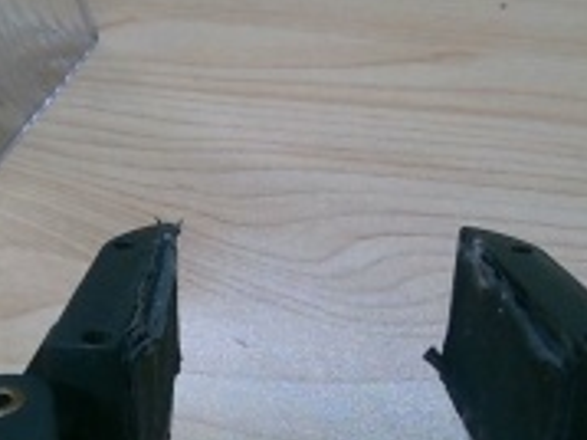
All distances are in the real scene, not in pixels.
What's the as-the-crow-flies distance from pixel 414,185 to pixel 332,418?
Just about 6.6 cm.
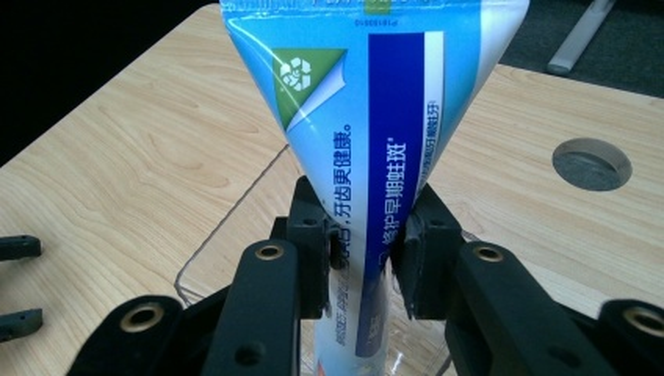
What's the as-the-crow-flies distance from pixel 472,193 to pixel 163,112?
Just about 34.8 cm.
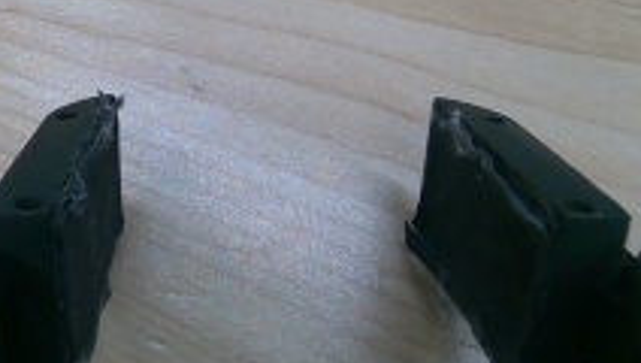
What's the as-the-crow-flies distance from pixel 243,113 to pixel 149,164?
Just about 1.9 cm.
